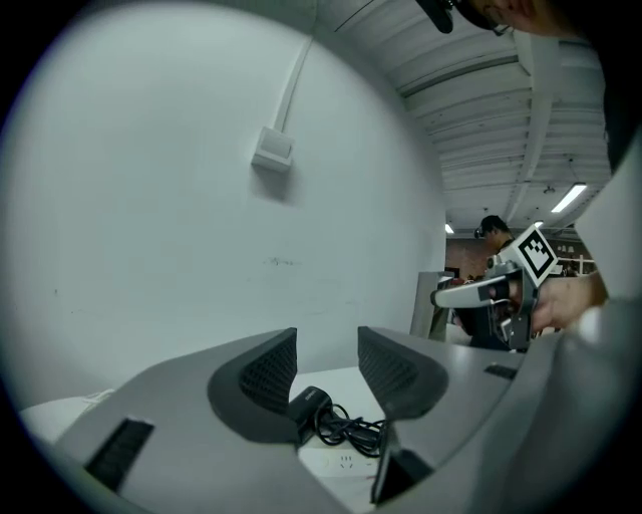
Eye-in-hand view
The camera is separated from pixel (339,391) by thirty-one centimetres.
The camera is separated from pixel (300,336) by forty centimetres.
The camera is separated from pixel (384,284) by sixty-six centimetres.
The camera is separated from pixel (353,130) by fifty centimetres.
The camera is separated from pixel (244,214) by thirty centimetres.
The camera is separated from pixel (219,310) by twenty-eight centimetres.
